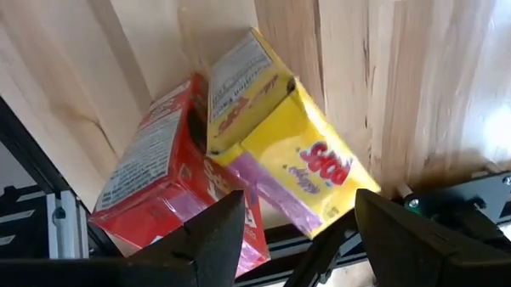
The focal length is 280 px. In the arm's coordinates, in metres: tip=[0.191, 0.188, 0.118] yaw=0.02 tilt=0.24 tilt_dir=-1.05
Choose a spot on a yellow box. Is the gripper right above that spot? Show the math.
Yellow box: pixel (289, 153)
Where the gripper would land: (302, 195)
Gap right in the picture ~ -0.005 m
Gap up in the picture ~ 0.019 m
Picture right, in the arm's axes = (cos(yaw), sin(yaw)) = (cos(0.02), sin(0.02)) = (1.000, 0.020)
Picture up, in the arm's axes = (-sin(yaw), cos(yaw)) = (-0.020, 1.000)
Move = gap right * picture right + gap up * picture up = -0.005 * (1.000, 0.020) + 0.019 * (-0.020, 1.000) = (-0.005, 0.019) m
New position = tip + move = (0.191, 0.188) + (-0.005, 0.019) = (0.186, 0.207) m
Distance to move = sqrt((-0.005)**2 + 0.019**2) = 0.01965 m
Lined up (within 0.02 m)? 0.01965 < 0.02, so yes
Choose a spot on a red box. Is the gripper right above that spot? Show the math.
Red box: pixel (161, 191)
Where the gripper would land: (302, 195)
Gap right in the picture ~ -0.054 m
Gap up in the picture ~ 0.005 m
Picture right, in the arm's axes = (cos(yaw), sin(yaw)) = (cos(0.02), sin(0.02)) = (1.000, 0.020)
Picture up, in the arm's axes = (-sin(yaw), cos(yaw)) = (-0.020, 1.000)
Move = gap right * picture right + gap up * picture up = -0.054 * (1.000, 0.020) + 0.005 * (-0.020, 1.000) = (-0.054, 0.004) m
New position = tip + move = (0.191, 0.188) + (-0.054, 0.004) = (0.137, 0.192) m
Distance to move = sqrt((-0.054)**2 + 0.004**2) = 0.054 m
Lined up (within 0.02 m)? 0.054 >= 0.02, so no
